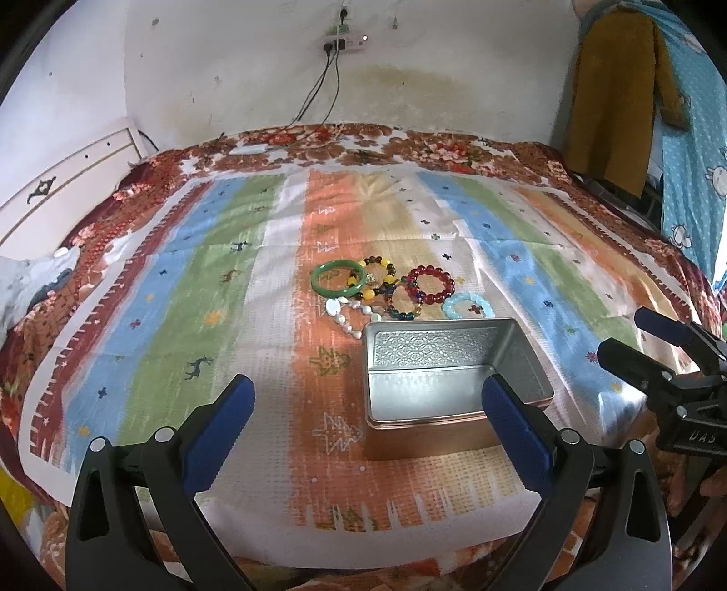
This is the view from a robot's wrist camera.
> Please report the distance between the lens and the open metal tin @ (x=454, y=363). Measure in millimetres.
265 millimetres
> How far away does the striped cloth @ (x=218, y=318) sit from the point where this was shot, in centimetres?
30.5 centimetres
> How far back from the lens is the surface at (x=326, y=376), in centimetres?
26.4 centimetres
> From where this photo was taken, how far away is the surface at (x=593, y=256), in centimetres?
51.5 centimetres
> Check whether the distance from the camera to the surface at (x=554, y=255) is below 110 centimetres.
yes
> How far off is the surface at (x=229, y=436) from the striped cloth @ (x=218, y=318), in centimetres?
26.3 centimetres
